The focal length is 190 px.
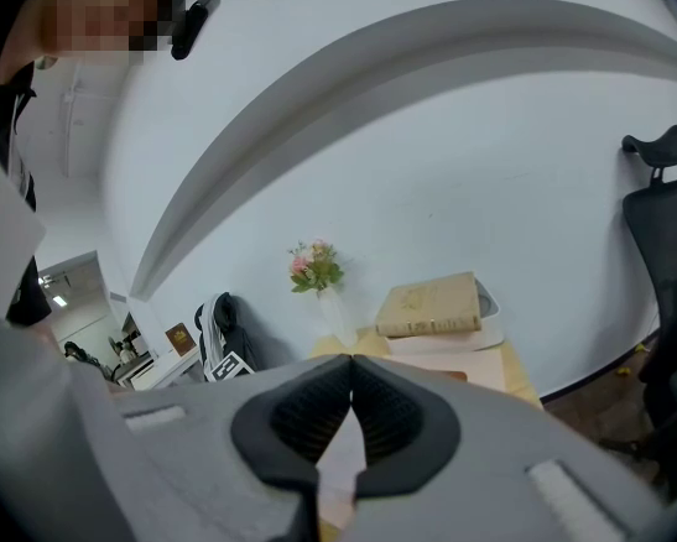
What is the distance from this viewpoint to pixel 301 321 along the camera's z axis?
29.71 inches

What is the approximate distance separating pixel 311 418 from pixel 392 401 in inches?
1.51

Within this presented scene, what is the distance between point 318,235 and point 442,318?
43.9 centimetres

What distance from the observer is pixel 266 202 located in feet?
2.083

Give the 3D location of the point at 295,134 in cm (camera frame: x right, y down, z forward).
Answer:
(-14.8, -44.2, 51.8)

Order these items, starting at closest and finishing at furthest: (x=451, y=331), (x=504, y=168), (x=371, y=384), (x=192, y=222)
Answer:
(x=371, y=384) < (x=451, y=331) < (x=504, y=168) < (x=192, y=222)

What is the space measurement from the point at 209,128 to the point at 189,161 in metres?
0.148

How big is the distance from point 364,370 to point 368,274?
19.78 inches

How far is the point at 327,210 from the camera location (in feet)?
1.861

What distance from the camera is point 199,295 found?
100.4cm

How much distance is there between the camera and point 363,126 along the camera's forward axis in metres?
0.447

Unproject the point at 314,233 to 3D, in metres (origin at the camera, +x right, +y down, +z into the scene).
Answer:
(-0.078, -0.124, 0.607)

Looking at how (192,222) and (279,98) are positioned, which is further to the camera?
(192,222)

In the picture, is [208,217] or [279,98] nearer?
[279,98]

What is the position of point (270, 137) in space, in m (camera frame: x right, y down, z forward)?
(-0.245, -0.460, 0.550)

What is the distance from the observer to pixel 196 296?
1.028 meters

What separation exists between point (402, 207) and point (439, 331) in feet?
1.112

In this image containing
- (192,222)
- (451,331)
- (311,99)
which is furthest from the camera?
(192,222)

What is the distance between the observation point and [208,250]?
842 mm

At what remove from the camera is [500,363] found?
0.766 ft

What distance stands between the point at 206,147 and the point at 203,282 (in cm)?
74.5

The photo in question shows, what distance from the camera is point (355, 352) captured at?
559 mm

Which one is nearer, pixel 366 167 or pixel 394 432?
pixel 394 432
